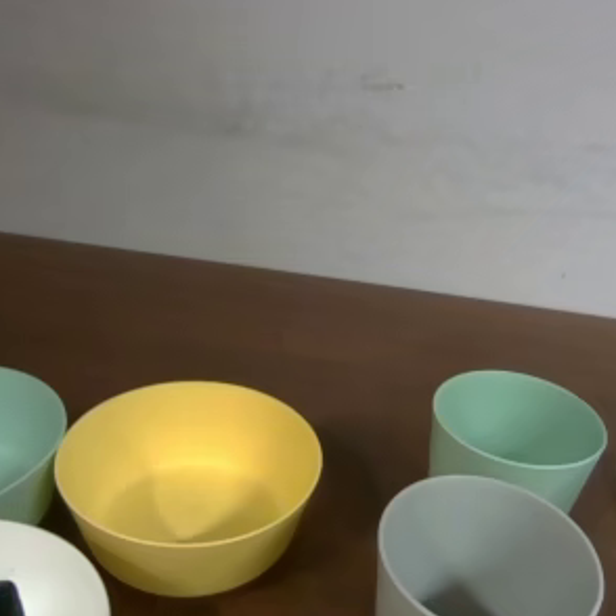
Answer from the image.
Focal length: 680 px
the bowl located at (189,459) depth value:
37 centimetres
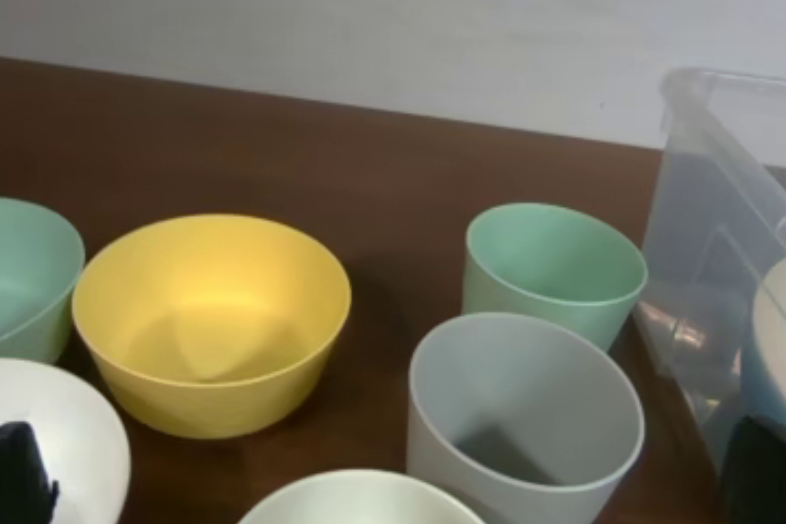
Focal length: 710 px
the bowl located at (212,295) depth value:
37 centimetres
